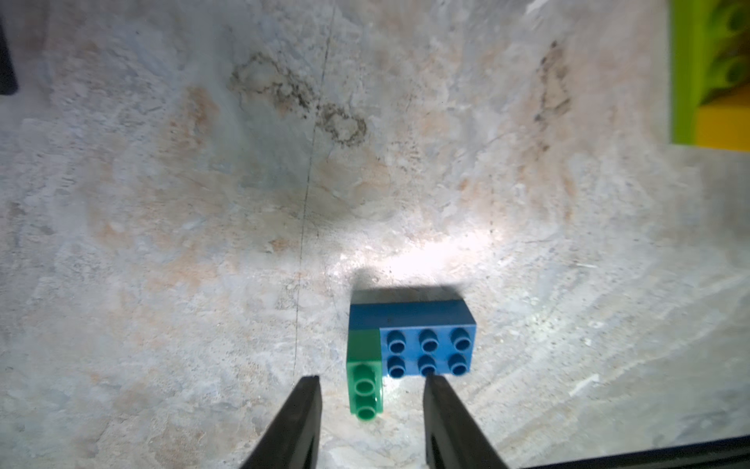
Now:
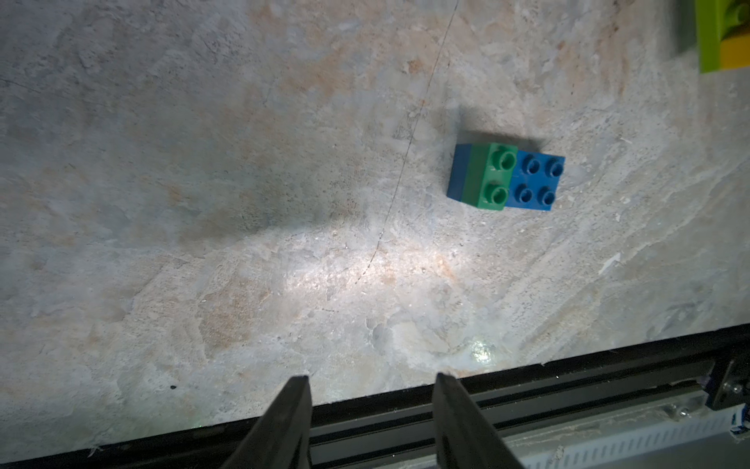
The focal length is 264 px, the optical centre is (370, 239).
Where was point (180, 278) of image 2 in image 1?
[125, 429]
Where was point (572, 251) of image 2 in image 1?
[527, 378]
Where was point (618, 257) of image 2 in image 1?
[596, 378]
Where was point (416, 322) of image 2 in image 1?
[353, 446]
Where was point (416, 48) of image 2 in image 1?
[275, 226]
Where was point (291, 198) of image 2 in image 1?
[195, 368]
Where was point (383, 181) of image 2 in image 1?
[280, 345]
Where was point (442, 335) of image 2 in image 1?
[385, 454]
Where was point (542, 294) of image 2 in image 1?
[496, 417]
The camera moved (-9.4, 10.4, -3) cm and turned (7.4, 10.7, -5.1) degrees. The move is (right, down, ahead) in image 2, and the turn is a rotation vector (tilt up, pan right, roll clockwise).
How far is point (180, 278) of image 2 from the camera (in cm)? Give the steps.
Same point in image 1: (125, 429)
Lens distortion: small, but non-square pixels can throw off triangulation
Depth by eye ≈ 16.1 cm
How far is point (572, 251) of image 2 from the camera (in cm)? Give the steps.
Same point in image 1: (527, 378)
Lens distortion: small, but non-square pixels can throw off triangulation
Depth by eye ≈ 20.1 cm
